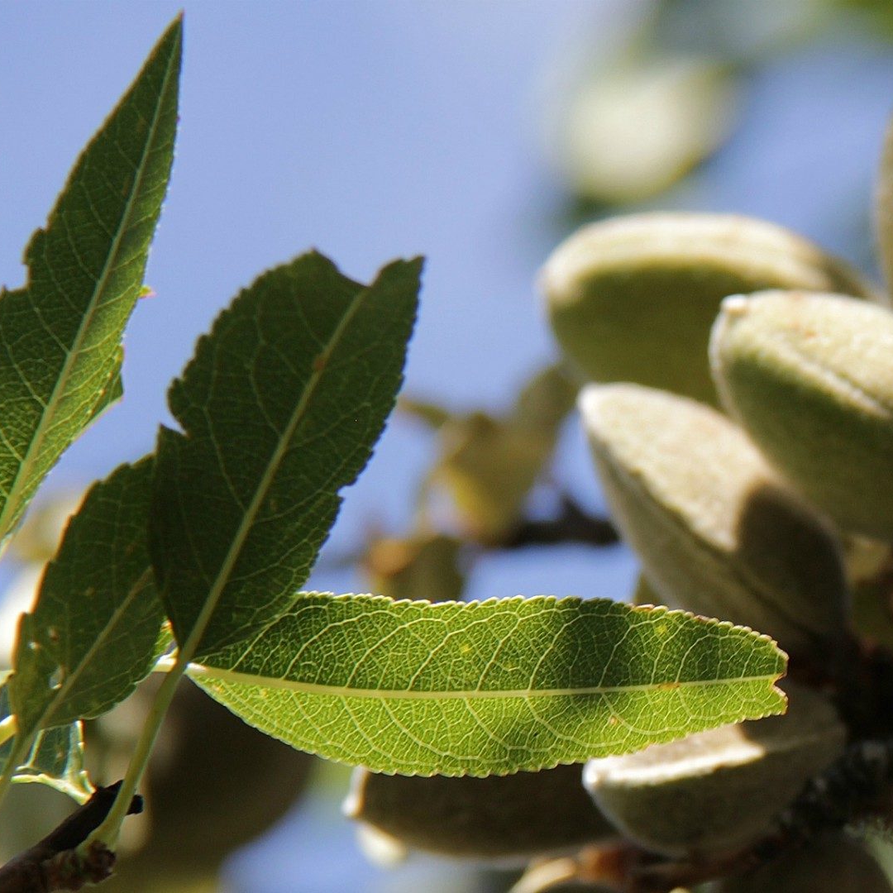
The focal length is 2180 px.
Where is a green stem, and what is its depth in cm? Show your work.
Position in the image: (140, 755)
Edge pixels: (104, 844), (193, 636)
Size in pixels = sqrt((193 - 104)**2 + (844 - 636)**2) = 226 px
Physical size ~ 2.3 cm
Distance = focal length * physical size / size in pixels = 2180 * 2.3 / 226 = 22.2 cm
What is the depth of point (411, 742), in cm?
23.0
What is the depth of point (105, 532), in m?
0.218
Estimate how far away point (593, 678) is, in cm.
22.6
